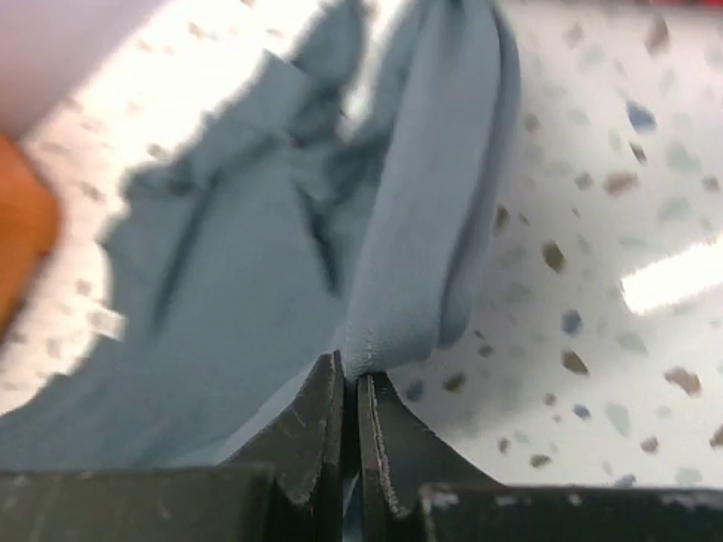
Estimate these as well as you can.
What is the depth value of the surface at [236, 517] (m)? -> Approximately 0.032 m.
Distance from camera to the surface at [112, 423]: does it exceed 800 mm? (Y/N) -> N.
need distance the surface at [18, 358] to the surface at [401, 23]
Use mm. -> Approximately 575 mm.
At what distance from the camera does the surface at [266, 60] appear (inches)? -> Approximately 20.6 in.
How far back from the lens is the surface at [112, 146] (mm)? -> Approximately 656 mm.
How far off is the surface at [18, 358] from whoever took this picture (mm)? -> Approximately 687 mm.
